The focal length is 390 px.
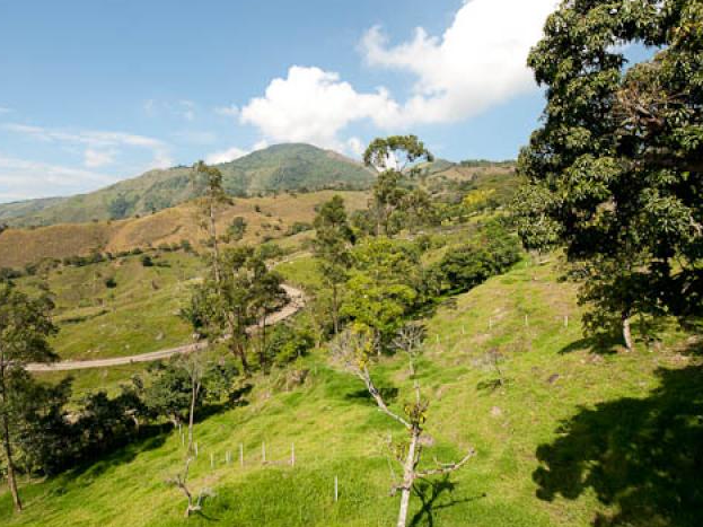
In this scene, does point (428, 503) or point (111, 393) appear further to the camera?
point (111, 393)

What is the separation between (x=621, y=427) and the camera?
68.8ft

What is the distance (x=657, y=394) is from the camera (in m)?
22.1

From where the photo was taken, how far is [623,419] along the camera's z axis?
21.5m

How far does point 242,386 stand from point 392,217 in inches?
1587

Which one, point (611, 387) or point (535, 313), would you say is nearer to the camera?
point (611, 387)

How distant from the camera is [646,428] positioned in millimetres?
20046

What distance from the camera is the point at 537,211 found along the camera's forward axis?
45.6 ft

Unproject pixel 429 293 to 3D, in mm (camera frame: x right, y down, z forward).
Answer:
(14523, 5831, 77550)

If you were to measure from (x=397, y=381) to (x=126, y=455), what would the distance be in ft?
113

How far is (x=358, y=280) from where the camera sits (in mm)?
45668

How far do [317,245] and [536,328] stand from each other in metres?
40.2

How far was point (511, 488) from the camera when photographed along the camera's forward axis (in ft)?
71.4

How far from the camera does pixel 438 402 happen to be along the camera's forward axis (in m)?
32.9

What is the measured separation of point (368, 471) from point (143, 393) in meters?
39.8

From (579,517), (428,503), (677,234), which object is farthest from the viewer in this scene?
(428,503)

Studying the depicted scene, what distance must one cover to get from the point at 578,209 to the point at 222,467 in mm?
31549

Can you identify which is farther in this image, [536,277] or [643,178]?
[536,277]

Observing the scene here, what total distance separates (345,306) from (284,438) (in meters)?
16.6

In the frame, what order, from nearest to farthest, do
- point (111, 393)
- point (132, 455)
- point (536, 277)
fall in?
point (132, 455) → point (536, 277) → point (111, 393)

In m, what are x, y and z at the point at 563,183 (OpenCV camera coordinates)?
(6.62, -2.54, 13.11)

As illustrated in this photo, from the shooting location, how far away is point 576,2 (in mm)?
13727

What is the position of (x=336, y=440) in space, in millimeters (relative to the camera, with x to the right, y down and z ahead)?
(-1248, 13297, 29875)
